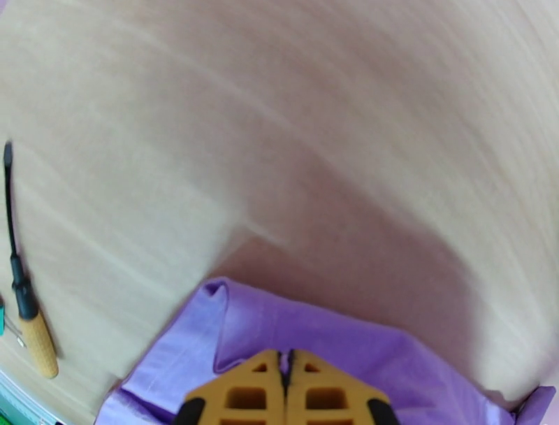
Q: depth of pixel column 368, row 192
(a) 4.6 in (b) 2.3 in (c) 1.6 in (d) 3.3 in
A: a
Q: Guess how far pixel column 182, row 135 is from the lens.
(a) 4.1 in (b) 2.2 in
A: a
Q: Camera-to-pixel column 462, row 153 range?
(a) 1.8 in (b) 1.1 in (c) 2.8 in (d) 4.4 in
A: d
Q: Pixel column 433, row 261 is how far from pixel column 450, row 70?
(a) 15.2 in (b) 3.6 in (c) 9.4 in (d) 5.8 in
A: b
Q: Which has the lower depth value, pixel column 450, row 70 or pixel column 142, row 283?
(a) pixel column 450, row 70 (b) pixel column 142, row 283
A: a
Q: checking depth order, pixel column 433, row 261 or pixel column 260, row 395 nearer the camera?
(a) pixel column 260, row 395 (b) pixel column 433, row 261
A: a
